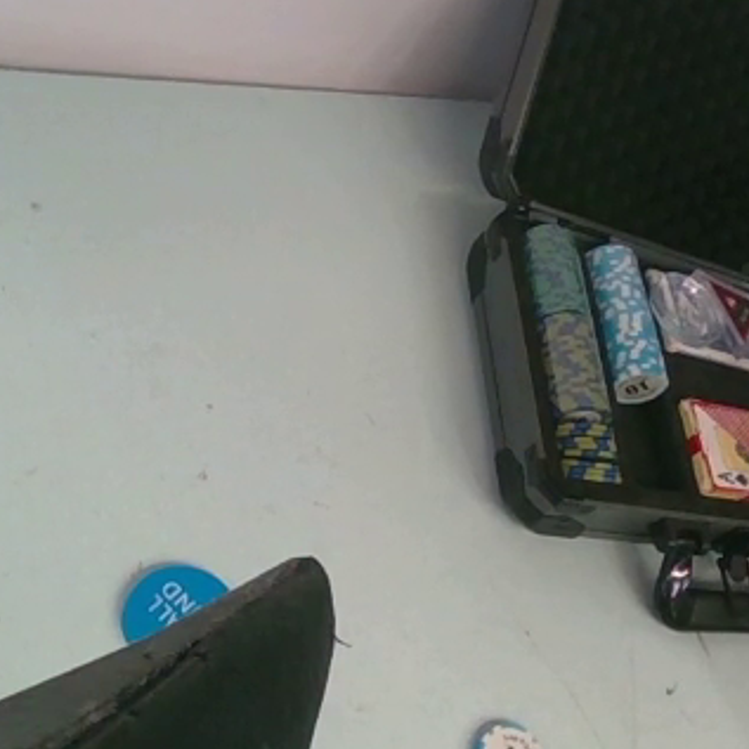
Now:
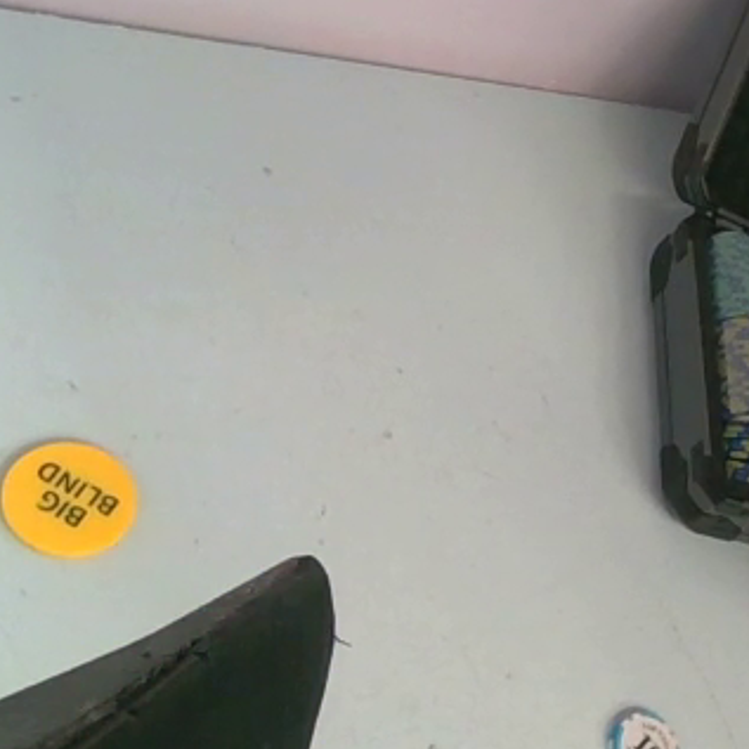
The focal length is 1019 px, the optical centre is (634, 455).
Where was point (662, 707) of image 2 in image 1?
[522, 715]
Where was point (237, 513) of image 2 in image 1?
[41, 583]
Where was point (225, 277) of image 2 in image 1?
out of view
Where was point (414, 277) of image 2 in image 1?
[214, 305]
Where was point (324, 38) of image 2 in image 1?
[85, 55]
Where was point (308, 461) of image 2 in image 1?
[116, 516]
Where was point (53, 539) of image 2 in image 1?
out of view
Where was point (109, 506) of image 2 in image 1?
out of view
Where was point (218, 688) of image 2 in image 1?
on the gripper
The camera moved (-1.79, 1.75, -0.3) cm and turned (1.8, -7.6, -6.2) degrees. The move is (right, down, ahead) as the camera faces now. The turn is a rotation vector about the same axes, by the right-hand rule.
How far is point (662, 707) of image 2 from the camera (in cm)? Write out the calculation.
Match in image 1: (522, 715)
Lens distortion: small
Corrected for the turn = (522, 715) rotated by (-1.8, 7.6, 6.2) degrees = (628, 741)
Disparity in x = 628 − 662 = -34 px
Pixels from centre = 628 − 634 = -6 px
Depth = (focal length × move right − pixels from centre × move ahead) / disparity = (1019 × (-1.79) − (-6) × (-0.3)) / (-34) = (-1824.01 − 1.8) / (-34) = -1825.81 / (-34) = 53.7 cm
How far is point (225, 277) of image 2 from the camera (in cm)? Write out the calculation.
Match in image 1: out of view, so can't triangulate
Depth by eye ≈ 50.3 cm
